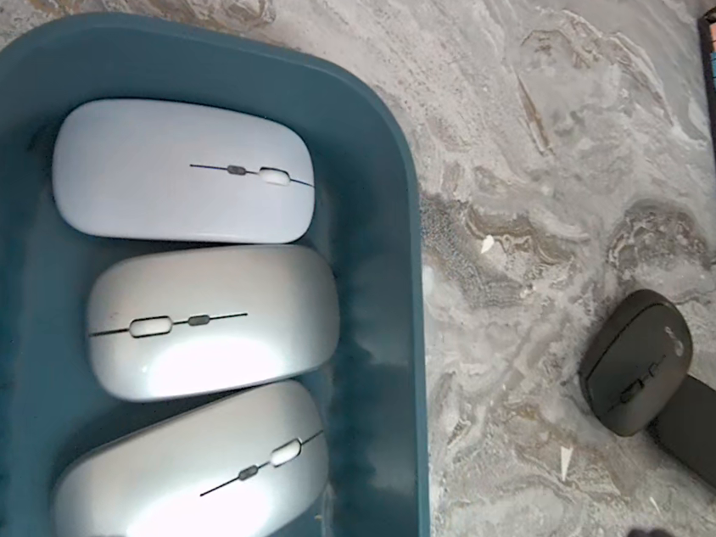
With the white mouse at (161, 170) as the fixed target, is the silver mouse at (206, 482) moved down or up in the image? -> Up
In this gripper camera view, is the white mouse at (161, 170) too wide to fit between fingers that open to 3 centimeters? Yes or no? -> Yes
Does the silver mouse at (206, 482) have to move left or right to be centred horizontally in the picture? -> Right
